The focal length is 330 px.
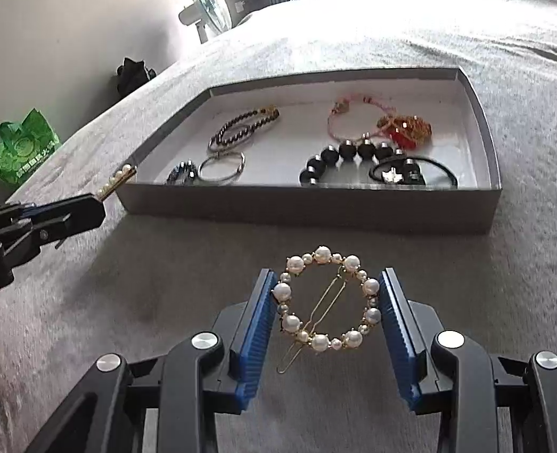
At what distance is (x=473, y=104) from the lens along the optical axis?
0.213 m

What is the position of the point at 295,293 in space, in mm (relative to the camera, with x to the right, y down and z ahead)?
(9, 37, 177)

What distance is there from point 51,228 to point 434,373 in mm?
181

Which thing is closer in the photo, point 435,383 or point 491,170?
point 435,383

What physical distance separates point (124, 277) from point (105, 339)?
0.173 feet

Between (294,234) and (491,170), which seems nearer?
(491,170)

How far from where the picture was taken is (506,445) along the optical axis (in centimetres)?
8.6

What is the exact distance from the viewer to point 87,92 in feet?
4.259

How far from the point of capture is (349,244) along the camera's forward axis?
0.624 feet

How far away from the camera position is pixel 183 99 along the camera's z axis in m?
0.473

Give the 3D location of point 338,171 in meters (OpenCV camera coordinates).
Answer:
(0.045, -0.041, 0.243)

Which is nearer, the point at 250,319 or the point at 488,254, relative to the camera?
the point at 250,319

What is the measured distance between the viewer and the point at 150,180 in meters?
0.305

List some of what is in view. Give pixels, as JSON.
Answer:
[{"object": "round pearl hoop clip", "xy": [326, 301]}]

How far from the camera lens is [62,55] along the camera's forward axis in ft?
3.675

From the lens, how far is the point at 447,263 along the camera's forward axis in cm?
16.1

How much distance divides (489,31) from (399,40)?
17.2 centimetres

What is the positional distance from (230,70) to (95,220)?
44.5 cm
